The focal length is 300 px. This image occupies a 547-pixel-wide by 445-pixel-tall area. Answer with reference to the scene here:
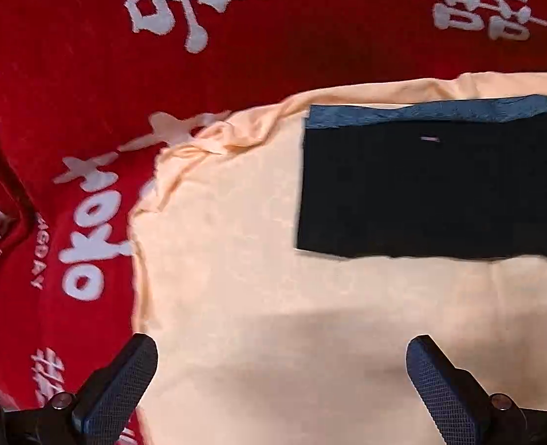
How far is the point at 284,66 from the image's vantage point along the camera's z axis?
1.111 feet

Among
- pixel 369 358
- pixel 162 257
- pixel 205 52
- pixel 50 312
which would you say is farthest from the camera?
pixel 50 312

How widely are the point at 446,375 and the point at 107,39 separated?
0.42 metres

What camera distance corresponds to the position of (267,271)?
32.9 centimetres

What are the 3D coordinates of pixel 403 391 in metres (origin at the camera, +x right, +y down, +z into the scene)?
(0.128, 0.164, 0.247)

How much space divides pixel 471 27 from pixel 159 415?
631 millimetres

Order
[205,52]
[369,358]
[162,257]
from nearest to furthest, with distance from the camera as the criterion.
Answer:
[369,358] < [205,52] < [162,257]

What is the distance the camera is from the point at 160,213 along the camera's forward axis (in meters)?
0.41

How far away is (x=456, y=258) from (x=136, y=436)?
47.3 cm

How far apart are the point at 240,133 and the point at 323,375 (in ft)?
1.02

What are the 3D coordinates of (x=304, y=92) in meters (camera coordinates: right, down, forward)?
(0.040, -0.173, 0.376)

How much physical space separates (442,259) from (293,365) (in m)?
0.19

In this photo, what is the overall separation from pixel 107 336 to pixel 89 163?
289 mm

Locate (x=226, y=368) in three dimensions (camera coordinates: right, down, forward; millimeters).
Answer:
(-52, 159, 303)

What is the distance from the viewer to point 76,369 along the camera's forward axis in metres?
0.39

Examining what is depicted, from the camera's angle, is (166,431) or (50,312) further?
(50,312)

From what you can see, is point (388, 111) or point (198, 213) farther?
point (198, 213)

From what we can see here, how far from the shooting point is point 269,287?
322mm

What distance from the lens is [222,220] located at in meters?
0.37

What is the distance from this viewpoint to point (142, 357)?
9.4 cm

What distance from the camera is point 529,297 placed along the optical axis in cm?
23.6

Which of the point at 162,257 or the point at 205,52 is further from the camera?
the point at 162,257

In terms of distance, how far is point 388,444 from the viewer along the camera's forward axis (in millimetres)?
230
